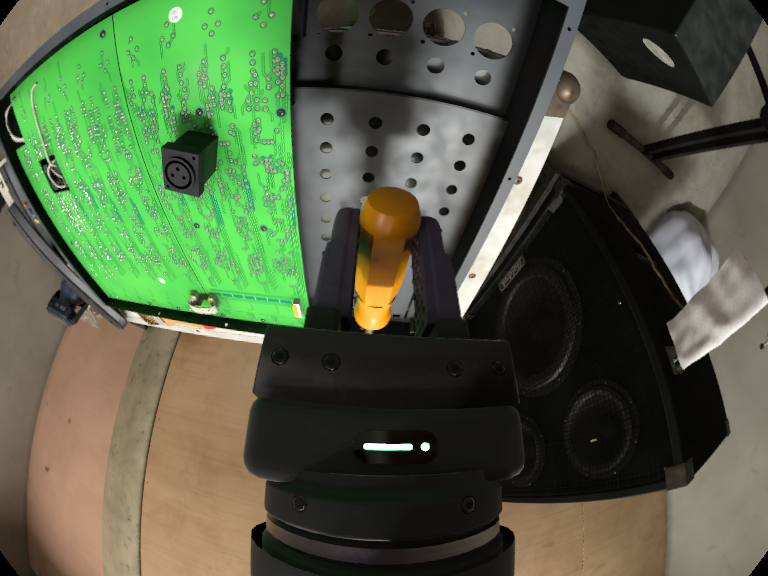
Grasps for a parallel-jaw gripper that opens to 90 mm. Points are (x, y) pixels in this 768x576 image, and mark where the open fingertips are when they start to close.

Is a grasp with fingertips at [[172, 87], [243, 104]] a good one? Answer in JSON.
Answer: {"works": false, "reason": "misses"}

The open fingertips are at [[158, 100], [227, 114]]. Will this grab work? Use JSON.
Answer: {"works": false, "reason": "misses"}

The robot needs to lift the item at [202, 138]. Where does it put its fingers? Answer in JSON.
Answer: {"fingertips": [[192, 97], [202, 203]]}

